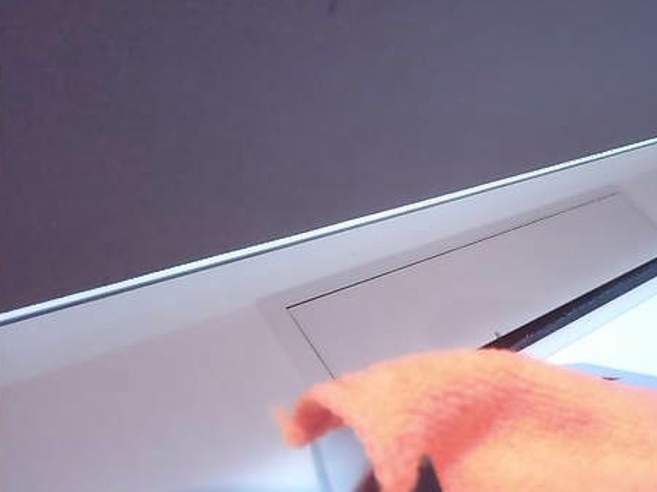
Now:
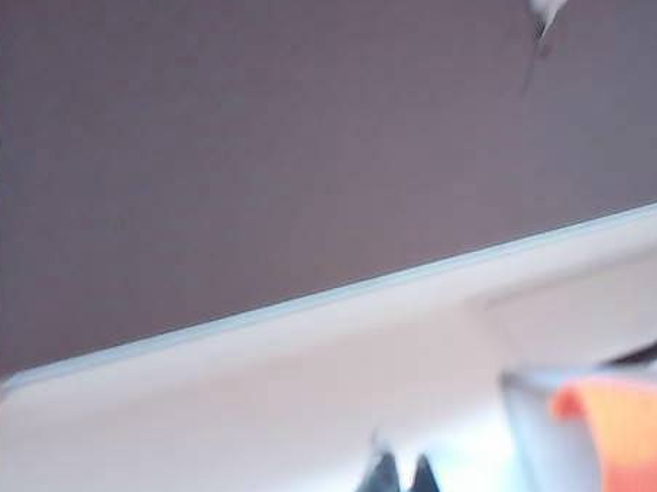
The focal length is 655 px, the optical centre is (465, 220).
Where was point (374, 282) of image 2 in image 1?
[121, 282]
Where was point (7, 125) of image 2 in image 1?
out of view
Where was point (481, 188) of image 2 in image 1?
[273, 150]
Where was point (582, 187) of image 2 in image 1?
[407, 156]
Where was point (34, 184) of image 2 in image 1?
out of view
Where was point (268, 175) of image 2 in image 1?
out of view
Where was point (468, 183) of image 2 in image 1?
[253, 141]
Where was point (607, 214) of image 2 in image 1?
[437, 192]
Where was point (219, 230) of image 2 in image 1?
out of view
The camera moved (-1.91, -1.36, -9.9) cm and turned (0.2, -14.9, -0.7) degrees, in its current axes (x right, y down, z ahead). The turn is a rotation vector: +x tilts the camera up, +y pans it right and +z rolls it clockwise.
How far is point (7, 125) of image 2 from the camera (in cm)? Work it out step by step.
Same point in image 1: out of view, so can't triangulate
Depth by eye: about 25.9 cm
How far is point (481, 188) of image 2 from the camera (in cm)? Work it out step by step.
Same point in image 1: (273, 150)
Lens distortion: small
With the camera's turn undone = (273, 150) rotated by (-0.2, 14.9, 0.7) degrees = (449, 154)
Disparity in y = 154 - 188 = -34 px
Pixels from centre = 154 - 220 = -66 px
Depth = (focal length * move down - pixels from centre * move ahead) / disparity = (655 * (-1.36) - (-66) * (-9.9)) / (-34) = (-890.8 - 653.4) / (-34) = -1544.2 / (-34) = 45.4 cm
